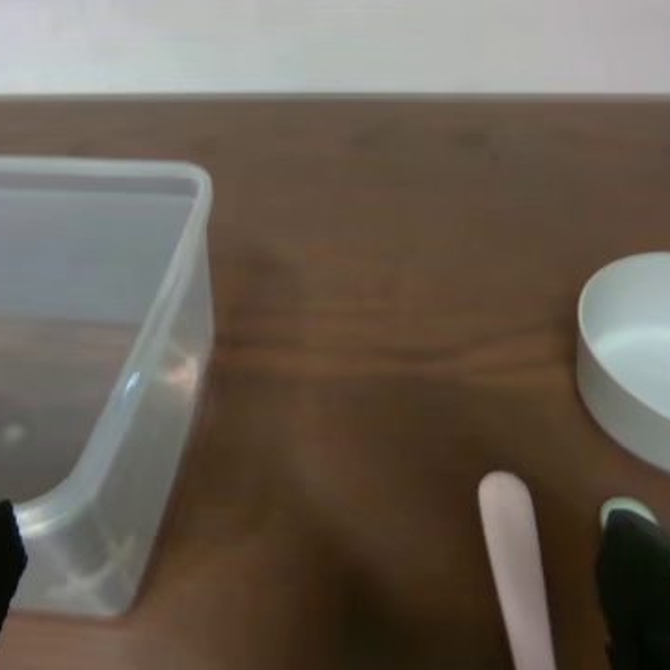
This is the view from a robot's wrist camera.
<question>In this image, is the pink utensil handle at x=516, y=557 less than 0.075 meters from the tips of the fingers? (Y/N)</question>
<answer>N</answer>
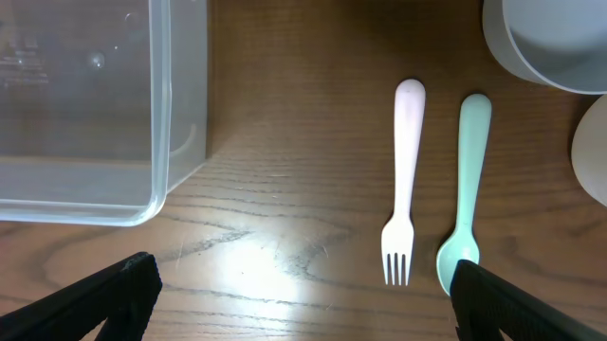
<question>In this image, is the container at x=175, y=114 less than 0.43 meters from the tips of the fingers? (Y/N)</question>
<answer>Y</answer>
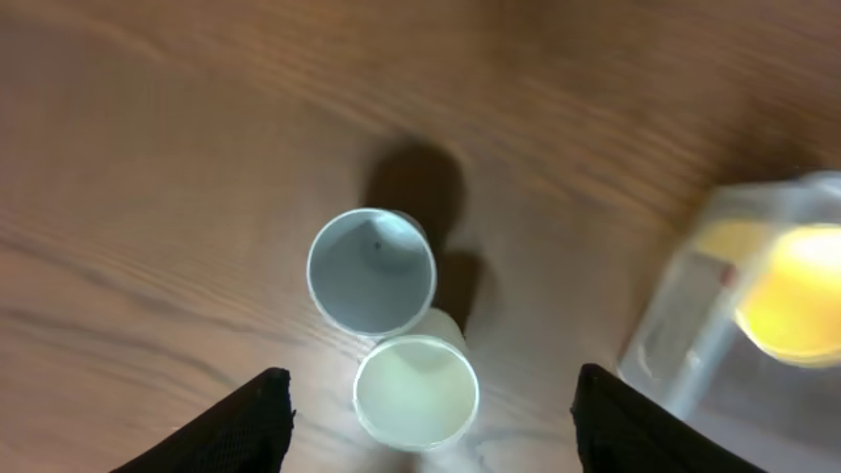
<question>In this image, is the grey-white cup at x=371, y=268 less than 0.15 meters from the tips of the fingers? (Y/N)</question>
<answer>N</answer>
